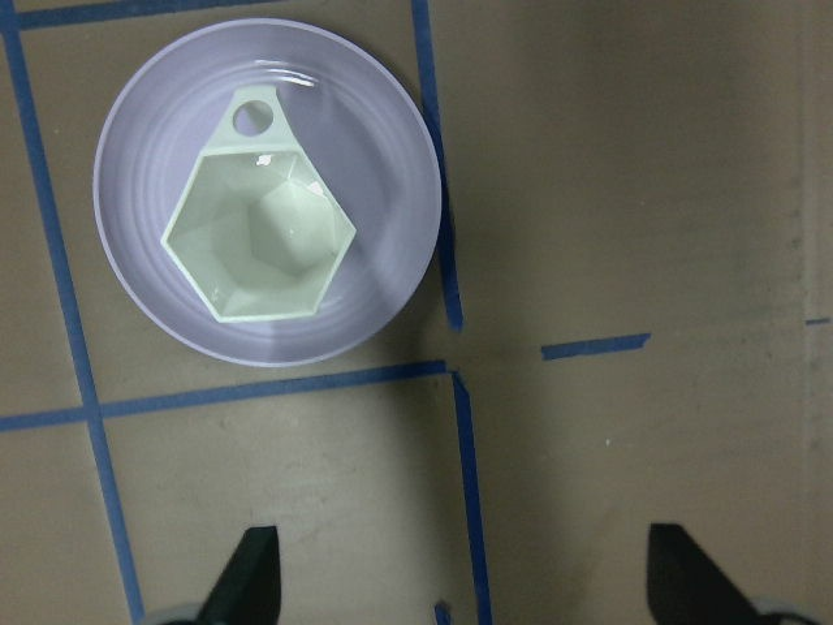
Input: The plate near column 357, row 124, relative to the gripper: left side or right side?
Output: Left
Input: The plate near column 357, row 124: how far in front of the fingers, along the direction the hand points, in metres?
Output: 0.222 metres
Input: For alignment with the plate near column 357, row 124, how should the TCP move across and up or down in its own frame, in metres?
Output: Left: 0.052 metres; up: 0.148 metres
